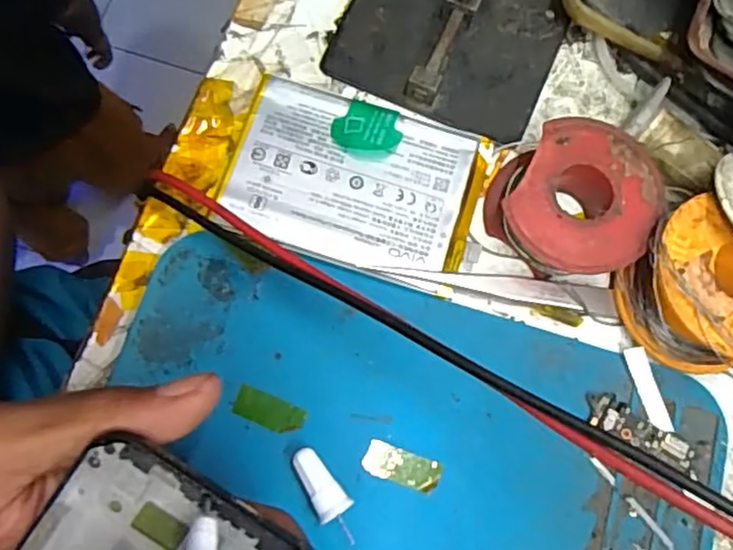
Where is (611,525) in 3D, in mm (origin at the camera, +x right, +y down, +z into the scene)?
(78, 79, 214)

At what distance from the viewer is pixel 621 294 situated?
22.6cm

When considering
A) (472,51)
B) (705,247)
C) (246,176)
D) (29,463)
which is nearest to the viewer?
(29,463)

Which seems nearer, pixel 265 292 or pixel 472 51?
pixel 265 292

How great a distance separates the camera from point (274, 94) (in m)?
0.241

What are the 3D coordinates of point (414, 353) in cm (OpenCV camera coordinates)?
(1.6, 2.7, 22.6)

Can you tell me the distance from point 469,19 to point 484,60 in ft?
0.053

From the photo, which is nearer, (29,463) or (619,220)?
(29,463)

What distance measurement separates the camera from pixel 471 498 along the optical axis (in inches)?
8.36

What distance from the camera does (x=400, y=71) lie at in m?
0.249

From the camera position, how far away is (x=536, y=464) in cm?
21.7

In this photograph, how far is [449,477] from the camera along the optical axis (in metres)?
0.214

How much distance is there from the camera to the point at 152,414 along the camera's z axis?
14.4 cm

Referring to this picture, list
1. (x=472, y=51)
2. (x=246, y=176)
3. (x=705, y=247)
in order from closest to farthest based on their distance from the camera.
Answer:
(x=705, y=247) < (x=246, y=176) < (x=472, y=51)

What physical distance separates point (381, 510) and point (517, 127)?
142 mm

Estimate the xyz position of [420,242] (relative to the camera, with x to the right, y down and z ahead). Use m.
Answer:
(0.018, -0.011, 0.228)

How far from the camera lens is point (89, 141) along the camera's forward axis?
0.837 metres

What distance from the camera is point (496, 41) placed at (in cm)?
25.5

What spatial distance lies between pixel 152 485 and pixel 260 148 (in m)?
0.128

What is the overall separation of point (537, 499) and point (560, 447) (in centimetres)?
1.8

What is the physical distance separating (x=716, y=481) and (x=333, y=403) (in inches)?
4.95

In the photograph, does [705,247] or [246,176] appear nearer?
[705,247]
